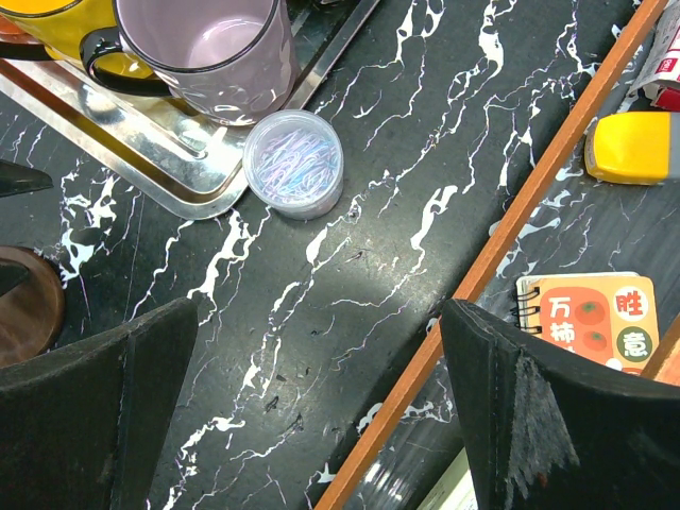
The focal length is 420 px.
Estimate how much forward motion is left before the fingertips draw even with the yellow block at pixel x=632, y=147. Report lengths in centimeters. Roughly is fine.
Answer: approximately 14 centimeters
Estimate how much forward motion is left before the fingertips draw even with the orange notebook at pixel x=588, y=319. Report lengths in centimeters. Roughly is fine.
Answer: approximately 5 centimeters
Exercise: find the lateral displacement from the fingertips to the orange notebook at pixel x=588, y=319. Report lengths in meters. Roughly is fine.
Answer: 0.17 meters to the right
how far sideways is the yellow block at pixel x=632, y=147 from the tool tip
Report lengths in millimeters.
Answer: 196 millimeters to the right
